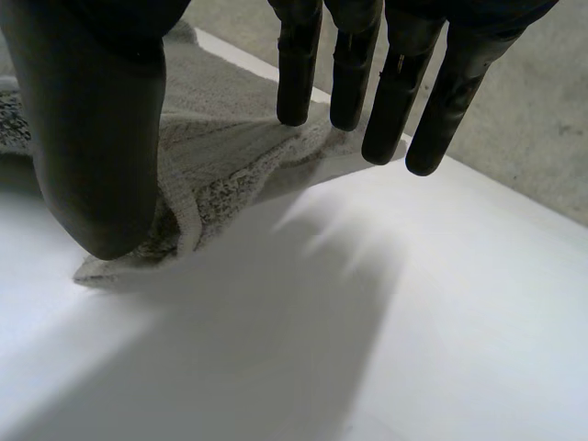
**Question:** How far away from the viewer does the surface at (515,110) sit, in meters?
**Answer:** 0.529 meters.

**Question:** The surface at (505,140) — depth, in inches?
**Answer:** 21.5 inches.

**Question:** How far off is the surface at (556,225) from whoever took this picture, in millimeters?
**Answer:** 506 millimeters.

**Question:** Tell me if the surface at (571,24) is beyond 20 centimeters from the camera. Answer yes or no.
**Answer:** Yes.

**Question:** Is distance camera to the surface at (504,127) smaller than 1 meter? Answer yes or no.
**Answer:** Yes.

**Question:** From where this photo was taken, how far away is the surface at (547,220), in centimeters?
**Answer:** 51.0 centimeters.

